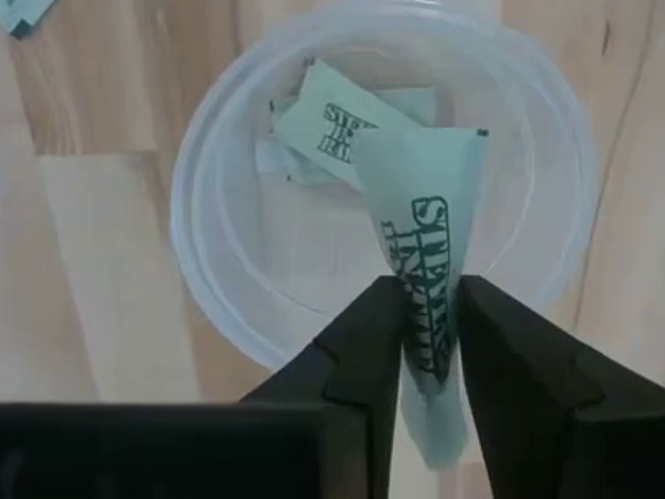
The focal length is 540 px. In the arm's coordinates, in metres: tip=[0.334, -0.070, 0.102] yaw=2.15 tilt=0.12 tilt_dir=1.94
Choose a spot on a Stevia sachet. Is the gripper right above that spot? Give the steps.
Stevia sachet: at (430, 257)
Where the gripper would land: (431, 296)
Error right in the picture ≈ -0.001 m
Error up in the picture ≈ 0.013 m
Picture right, in the arm's axes = (cos(yaw), sin(yaw)) = (cos(2.15), sin(2.15)) = (-0.547, 0.837)
Picture up, in the arm's axes = (-sin(yaw), cos(yaw)) = (-0.837, -0.547)
Move = error right * picture right + error up * picture up = -0.001 * (-0.547, 0.837) + 0.013 * (-0.837, -0.547) = (-0.010, -0.008) m
Goal = tip + move = (0.334, -0.070) + (-0.010, -0.008) = (0.324, -0.078) m
Distance to move = sqrt((-0.010)^2 + (-0.008)^2) = 0.013 m
Lined up (within 0.02 m)? 0.013 < 0.02, so yes
